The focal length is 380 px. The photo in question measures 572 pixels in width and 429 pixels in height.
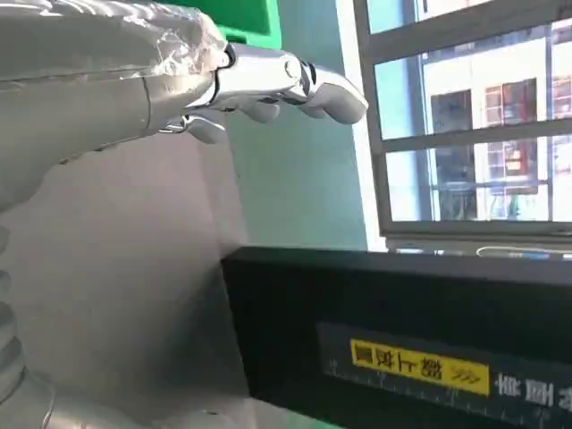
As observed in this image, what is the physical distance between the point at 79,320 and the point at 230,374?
0.560 ft

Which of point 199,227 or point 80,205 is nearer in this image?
point 80,205

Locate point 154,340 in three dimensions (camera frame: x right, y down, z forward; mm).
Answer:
(-101, 96, 286)

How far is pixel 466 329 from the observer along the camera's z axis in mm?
240

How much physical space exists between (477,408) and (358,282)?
0.109 m

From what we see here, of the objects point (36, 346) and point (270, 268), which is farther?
point (270, 268)

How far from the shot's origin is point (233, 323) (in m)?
0.364

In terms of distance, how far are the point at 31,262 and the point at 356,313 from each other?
21.3 cm

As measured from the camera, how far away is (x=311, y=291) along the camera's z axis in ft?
0.985

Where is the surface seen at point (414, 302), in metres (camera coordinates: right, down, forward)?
(0.084, 0.058, 0.256)

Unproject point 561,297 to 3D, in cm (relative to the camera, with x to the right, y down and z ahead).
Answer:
(14.8, 4.4, 20.9)

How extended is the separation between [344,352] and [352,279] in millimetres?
64

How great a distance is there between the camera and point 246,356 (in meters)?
0.367

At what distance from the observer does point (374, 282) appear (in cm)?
26.8

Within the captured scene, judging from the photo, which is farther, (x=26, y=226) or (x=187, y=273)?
(x=187, y=273)

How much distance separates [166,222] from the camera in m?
0.298

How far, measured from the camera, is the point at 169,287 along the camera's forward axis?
300 mm

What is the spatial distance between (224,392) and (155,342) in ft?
0.349

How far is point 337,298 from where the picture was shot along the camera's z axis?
0.944ft

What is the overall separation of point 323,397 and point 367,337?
0.081m

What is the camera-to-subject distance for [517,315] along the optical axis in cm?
22.3
